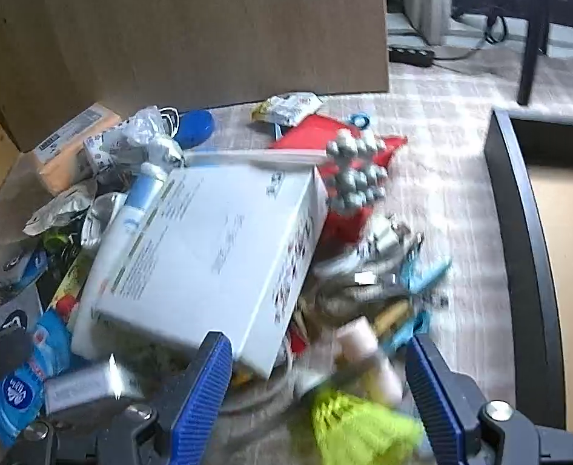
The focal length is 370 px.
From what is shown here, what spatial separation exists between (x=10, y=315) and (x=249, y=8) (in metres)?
0.362

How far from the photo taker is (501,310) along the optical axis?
0.212 meters

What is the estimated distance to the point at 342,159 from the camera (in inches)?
7.83

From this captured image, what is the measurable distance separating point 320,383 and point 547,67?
0.447 metres

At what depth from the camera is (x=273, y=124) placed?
35.0cm

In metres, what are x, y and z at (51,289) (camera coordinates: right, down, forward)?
(-0.217, 0.050, 0.289)

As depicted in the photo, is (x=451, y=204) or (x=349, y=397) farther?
(x=451, y=204)

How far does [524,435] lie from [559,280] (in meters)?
0.209

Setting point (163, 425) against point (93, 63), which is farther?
point (93, 63)

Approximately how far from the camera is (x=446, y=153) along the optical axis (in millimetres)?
294

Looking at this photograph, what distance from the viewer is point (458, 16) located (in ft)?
1.272

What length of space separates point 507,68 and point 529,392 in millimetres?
365

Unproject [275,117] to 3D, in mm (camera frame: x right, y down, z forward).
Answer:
(-11, -109, 339)

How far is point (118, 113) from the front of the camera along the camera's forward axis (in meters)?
0.368

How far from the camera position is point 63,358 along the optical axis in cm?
23.7

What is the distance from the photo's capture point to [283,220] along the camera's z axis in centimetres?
20.4

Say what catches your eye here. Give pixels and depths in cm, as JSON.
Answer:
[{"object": "big white box", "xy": [220, 257], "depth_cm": 20.4}, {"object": "orange packet", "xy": [74, 145], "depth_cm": 33.2}, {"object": "blue tissue pack", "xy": [26, 384], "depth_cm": 22.5}, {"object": "yellow-green shuttlecock", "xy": [359, 438], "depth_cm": 16.6}, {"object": "black-rimmed tray", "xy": [516, 227], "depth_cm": 21.3}, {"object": "silver tin", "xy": [86, 387], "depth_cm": 19.5}]

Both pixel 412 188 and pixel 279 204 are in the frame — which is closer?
pixel 279 204
